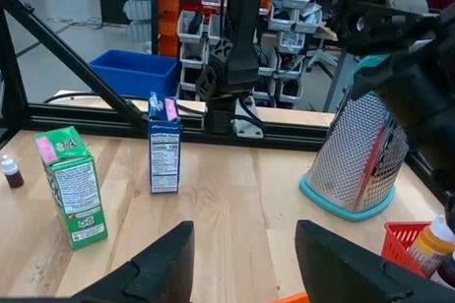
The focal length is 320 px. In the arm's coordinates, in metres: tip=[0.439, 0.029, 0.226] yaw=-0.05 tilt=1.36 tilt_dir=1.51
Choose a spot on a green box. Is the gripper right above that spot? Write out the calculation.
Green box: at (66, 156)
Spot straight below the gripper: below the image
Offset right in the image ~ -0.151 m
Offset up in the image ~ 0.194 m
Image right, in the arm's axes = (cos(yaw), sin(yaw)) = (cos(-0.05), sin(-0.05)) = (0.999, -0.050)
Image up, in the arm's axes = (-sin(yaw), cos(yaw)) = (0.050, 0.999)
Move = offset right * image right + offset up * image up = -0.151 * (0.999, -0.050) + 0.194 * (0.050, 0.999) = (-0.141, 0.201) m
Goal = tip + move = (0.439, 0.029) + (-0.141, 0.201) = (0.298, 0.230) m
Length of the move = sqrt((-0.141)**2 + 0.201**2) = 0.246 m
Lined up (within 0.02 m)? 0.246 >= 0.02, so no
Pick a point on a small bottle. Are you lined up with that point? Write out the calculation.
Small bottle: at (9, 166)
Spot straight below the gripper: below the image
Offset right in the image ~ -0.277 m
Offset up in the image ~ 0.286 m
Image right, in the arm's axes = (cos(yaw), sin(yaw)) = (cos(-0.05), sin(-0.05)) = (0.999, -0.050)
Image up, in the arm's axes = (-sin(yaw), cos(yaw)) = (0.050, 0.999)
Move = offset right * image right + offset up * image up = -0.277 * (0.999, -0.050) + 0.286 * (0.050, 0.999) = (-0.262, 0.300) m
Goal = tip + move = (0.439, 0.029) + (-0.262, 0.300) = (0.177, 0.329) m
Length of the move = sqrt((-0.262)**2 + 0.300**2) = 0.398 m
Lined up (within 0.02 m)? 0.398 >= 0.02, so no
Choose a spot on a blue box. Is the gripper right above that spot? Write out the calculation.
Blue box: at (164, 124)
Spot straight below the gripper: below the image
Offset right in the image ~ -0.067 m
Offset up in the image ~ 0.291 m
Image right, in the arm's axes = (cos(yaw), sin(yaw)) = (cos(-0.05), sin(-0.05)) = (0.999, -0.050)
Image up, in the arm's axes = (-sin(yaw), cos(yaw)) = (0.050, 0.999)
Move = offset right * image right + offset up * image up = -0.067 * (0.999, -0.050) + 0.291 * (0.050, 0.999) = (-0.052, 0.294) m
Goal = tip + move = (0.439, 0.029) + (-0.052, 0.294) = (0.387, 0.323) m
Length of the move = sqrt((-0.052)**2 + 0.294**2) = 0.299 m
Lined up (within 0.02 m)? 0.299 >= 0.02, so no
